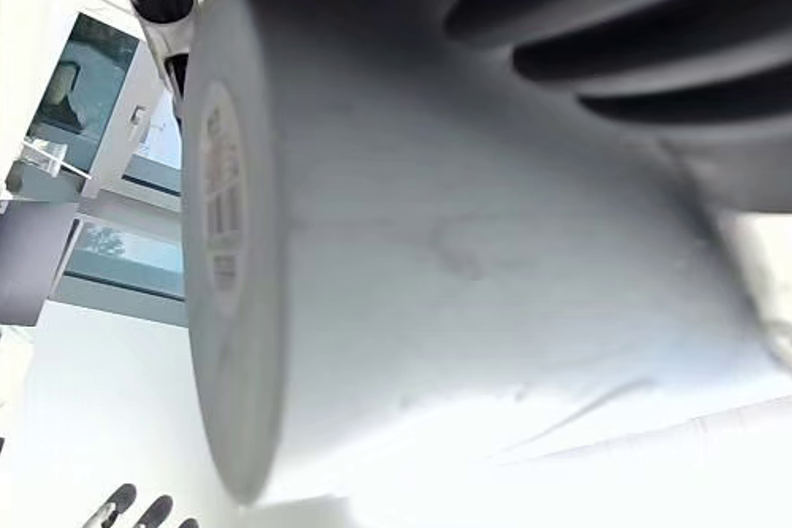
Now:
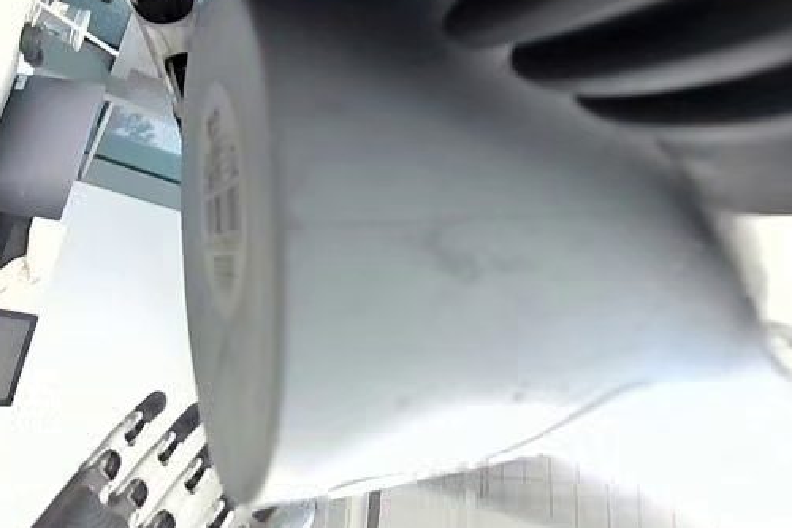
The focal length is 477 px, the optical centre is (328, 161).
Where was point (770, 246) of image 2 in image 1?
on the gripper
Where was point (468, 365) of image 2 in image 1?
moved
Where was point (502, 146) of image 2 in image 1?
moved
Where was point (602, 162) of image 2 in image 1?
moved
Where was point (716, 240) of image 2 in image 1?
moved
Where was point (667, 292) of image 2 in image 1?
moved
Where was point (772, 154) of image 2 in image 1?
on the gripper
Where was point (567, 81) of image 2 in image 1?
on the gripper
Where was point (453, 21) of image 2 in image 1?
on the gripper
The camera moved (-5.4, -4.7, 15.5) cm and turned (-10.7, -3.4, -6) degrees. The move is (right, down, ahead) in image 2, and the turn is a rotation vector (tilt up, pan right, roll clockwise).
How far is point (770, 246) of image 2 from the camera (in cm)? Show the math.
Match in image 1: it moves with the camera, so can't triangulate
Depth: about 6.8 cm
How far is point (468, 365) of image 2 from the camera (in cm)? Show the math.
Match in image 1: it moved, so can't triangulate
Depth: about 6.3 cm
